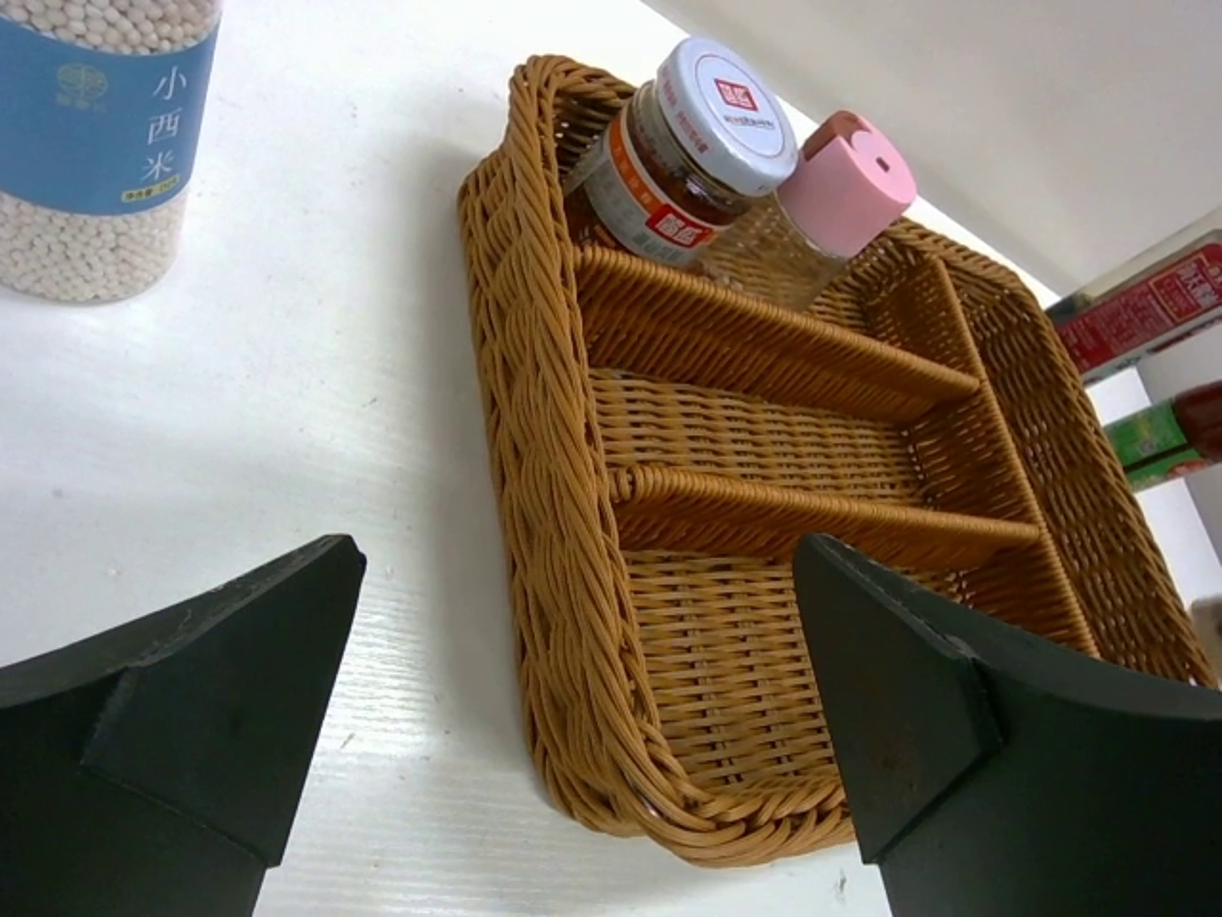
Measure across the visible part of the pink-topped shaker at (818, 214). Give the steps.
Actual size ≈ 7.1 cm
Endpoints: (764, 275), (887, 140)
Apparent size = √((887 - 764)² + (275 - 140)²) = 183 px
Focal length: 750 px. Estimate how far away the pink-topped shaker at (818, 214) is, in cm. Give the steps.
Distance = focal length · actual size / apparent size = 750 · 7.1 / 183 = 29.1 cm
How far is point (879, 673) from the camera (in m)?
0.104
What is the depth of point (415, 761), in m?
0.213
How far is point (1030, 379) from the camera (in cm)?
48.0
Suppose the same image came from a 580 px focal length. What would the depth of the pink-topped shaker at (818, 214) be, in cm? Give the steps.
Distance = focal length · actual size / apparent size = 580 · 7.1 / 183 = 22.5 cm
